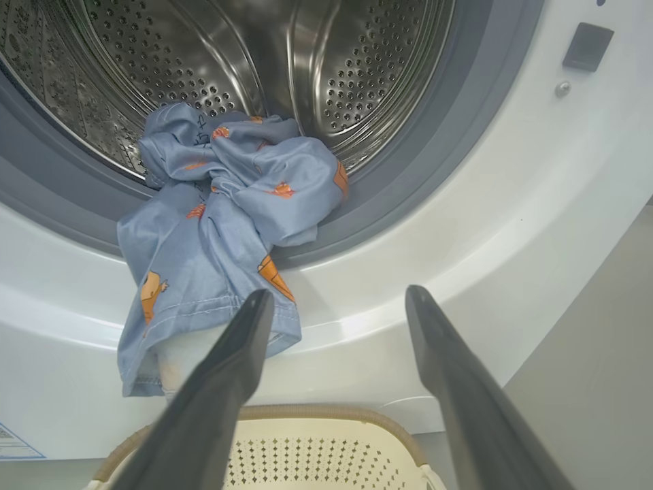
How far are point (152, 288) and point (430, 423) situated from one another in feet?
1.041

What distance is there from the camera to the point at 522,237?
0.661ft

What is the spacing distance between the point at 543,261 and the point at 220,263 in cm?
20.2

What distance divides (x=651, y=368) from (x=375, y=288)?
578 millimetres

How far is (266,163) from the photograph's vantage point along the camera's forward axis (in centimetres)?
19.2

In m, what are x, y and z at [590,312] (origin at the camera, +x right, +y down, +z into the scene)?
(0.486, 0.124, 0.576)

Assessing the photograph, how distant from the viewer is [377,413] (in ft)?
0.978

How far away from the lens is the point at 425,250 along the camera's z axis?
217 millimetres

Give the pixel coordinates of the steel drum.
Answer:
[186, 54]

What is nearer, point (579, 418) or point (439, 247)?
point (439, 247)

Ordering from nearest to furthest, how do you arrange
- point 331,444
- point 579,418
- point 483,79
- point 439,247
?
point 483,79, point 439,247, point 331,444, point 579,418

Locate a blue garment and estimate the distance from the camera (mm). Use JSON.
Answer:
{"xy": [220, 224], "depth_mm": 179}

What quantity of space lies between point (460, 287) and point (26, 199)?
0.258 metres

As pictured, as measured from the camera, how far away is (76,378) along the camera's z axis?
0.245 m

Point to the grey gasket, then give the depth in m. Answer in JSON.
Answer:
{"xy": [430, 156], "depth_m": 0.178}

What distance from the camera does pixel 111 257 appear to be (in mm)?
204

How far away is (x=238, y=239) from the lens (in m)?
0.178

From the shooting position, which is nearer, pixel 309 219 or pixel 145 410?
pixel 309 219

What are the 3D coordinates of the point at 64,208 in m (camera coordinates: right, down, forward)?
(-0.143, -0.020, 0.187)

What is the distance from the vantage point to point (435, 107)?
174 mm
